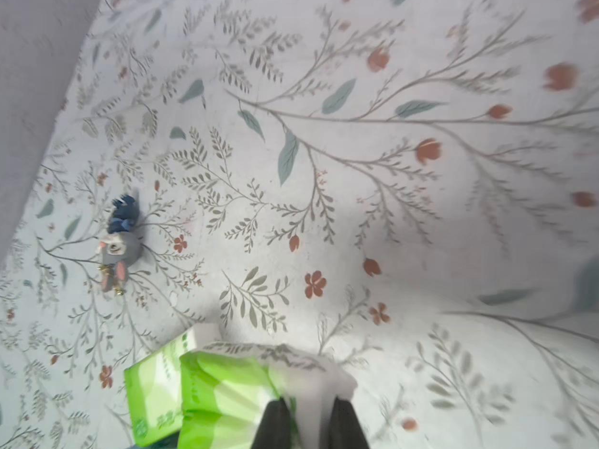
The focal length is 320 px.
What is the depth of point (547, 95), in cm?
17.6
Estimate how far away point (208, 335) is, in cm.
22.5
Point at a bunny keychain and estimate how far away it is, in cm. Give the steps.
Location: (119, 247)
Opposite edges: (105, 291), (135, 199)
Size in the image = √((135 − 105)² + (291 − 199)²) = 97 px
True size ≈ 8.5 cm
Distance from the camera = focal length × true size ÷ size in the image = 320 × 8.5 ÷ 97 = 28.0 cm
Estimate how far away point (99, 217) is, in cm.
32.3
